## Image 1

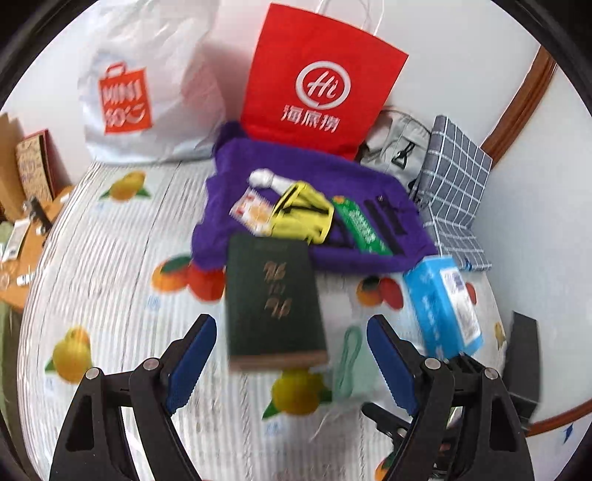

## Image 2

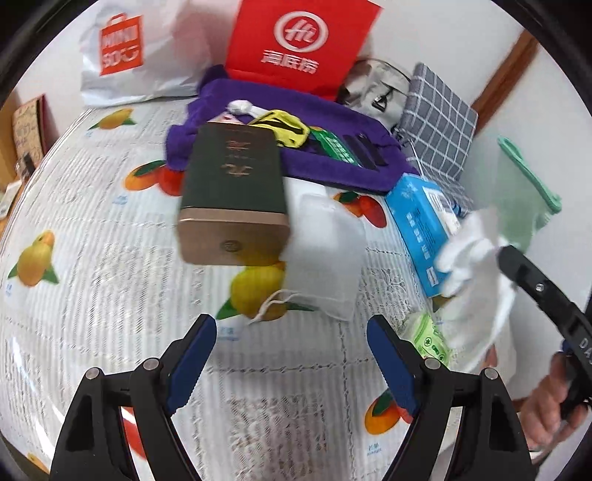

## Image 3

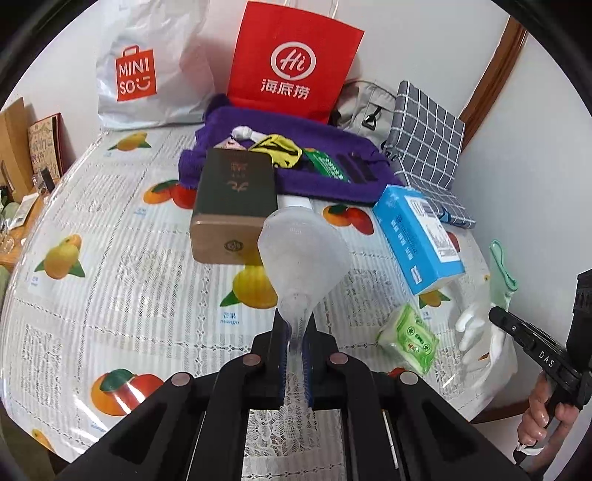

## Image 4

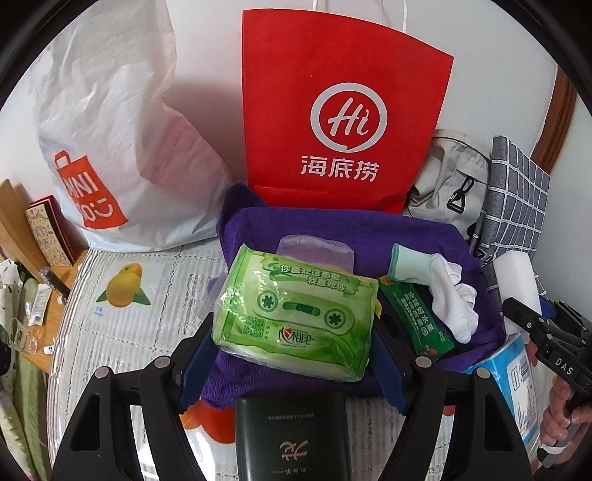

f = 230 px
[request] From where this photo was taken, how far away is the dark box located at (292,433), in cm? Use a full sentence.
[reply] The image puts the dark box located at (292,433) at a depth of 11.7 cm.
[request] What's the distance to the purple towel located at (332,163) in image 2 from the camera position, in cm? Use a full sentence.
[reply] The image puts the purple towel located at (332,163) in image 2 at a depth of 25.0 cm.
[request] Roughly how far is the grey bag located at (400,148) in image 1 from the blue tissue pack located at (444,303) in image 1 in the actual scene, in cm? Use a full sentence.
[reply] The straight-line distance between the grey bag located at (400,148) in image 1 and the blue tissue pack located at (444,303) in image 1 is 31.9 cm.
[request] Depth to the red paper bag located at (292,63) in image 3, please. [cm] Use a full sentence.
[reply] The red paper bag located at (292,63) in image 3 sits 31.5 cm from the camera.
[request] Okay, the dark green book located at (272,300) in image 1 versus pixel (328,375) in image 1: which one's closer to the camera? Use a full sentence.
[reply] Out of the dark green book located at (272,300) in image 1 and pixel (328,375) in image 1, closest to the camera is the dark green book located at (272,300) in image 1.
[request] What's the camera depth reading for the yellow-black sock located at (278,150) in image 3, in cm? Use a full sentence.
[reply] Measured from the camera, the yellow-black sock located at (278,150) in image 3 is 32.7 cm away.
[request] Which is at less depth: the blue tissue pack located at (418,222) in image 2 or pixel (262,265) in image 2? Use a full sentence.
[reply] Of the two, the blue tissue pack located at (418,222) in image 2 and pixel (262,265) in image 2, the one nearest the camera is pixel (262,265) in image 2.
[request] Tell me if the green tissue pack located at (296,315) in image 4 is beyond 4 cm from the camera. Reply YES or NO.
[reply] YES
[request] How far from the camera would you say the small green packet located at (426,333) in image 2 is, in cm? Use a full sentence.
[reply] The small green packet located at (426,333) in image 2 has a depth from the camera of 18.7 cm.
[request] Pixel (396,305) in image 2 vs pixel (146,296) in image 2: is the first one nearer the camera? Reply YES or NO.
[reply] NO
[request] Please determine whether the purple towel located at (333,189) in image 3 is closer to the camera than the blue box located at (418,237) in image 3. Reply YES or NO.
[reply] NO
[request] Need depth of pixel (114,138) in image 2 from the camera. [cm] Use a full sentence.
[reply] From the lens, pixel (114,138) in image 2 is about 20.7 cm away.
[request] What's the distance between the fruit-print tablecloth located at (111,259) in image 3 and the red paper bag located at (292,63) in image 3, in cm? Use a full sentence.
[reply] The 3D distance between the fruit-print tablecloth located at (111,259) in image 3 and the red paper bag located at (292,63) in image 3 comes to 43.7 cm.
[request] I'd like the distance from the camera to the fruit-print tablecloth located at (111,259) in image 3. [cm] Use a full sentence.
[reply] Measured from the camera, the fruit-print tablecloth located at (111,259) in image 3 is 18.6 cm away.
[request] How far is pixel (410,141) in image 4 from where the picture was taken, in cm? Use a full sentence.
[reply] The distance from the camera to pixel (410,141) in image 4 is 22.0 cm.
